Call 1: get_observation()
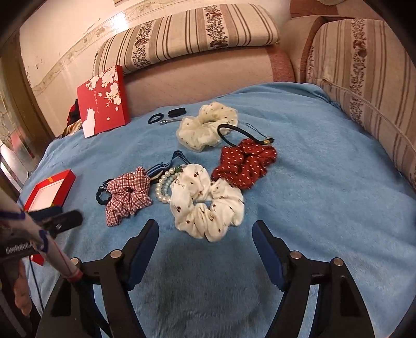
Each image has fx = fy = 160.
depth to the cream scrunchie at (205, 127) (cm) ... 27
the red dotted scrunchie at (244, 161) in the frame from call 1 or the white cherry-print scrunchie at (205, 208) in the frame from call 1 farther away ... red dotted scrunchie
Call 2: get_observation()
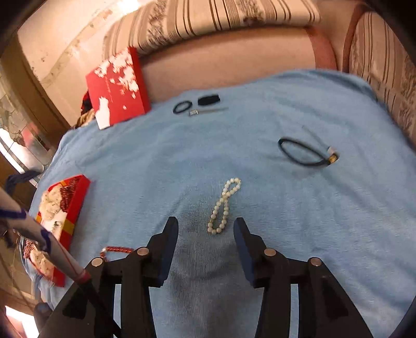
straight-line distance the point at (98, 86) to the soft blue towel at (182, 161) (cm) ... 46
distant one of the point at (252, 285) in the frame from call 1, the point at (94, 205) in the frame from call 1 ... point at (94, 205) in the frame from call 1
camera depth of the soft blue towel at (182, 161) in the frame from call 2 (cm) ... 25
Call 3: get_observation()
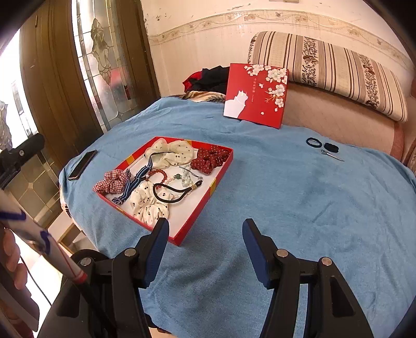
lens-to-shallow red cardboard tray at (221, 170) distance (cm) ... 34
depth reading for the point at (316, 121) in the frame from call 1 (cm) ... 27
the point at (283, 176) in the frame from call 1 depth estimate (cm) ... 20
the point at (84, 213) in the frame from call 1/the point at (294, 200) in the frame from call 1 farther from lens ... point at (84, 213) in the frame from call 1
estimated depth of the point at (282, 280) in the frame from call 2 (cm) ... 6
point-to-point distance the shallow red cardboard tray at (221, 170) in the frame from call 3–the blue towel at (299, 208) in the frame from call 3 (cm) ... 18
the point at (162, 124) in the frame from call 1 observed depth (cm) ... 39
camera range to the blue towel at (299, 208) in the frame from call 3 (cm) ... 27
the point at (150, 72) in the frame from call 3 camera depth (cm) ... 103
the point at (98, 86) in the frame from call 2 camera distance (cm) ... 38
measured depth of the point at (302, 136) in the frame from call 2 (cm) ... 20
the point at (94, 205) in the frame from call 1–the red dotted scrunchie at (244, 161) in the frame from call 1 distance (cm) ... 27
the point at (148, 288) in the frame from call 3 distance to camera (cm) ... 20
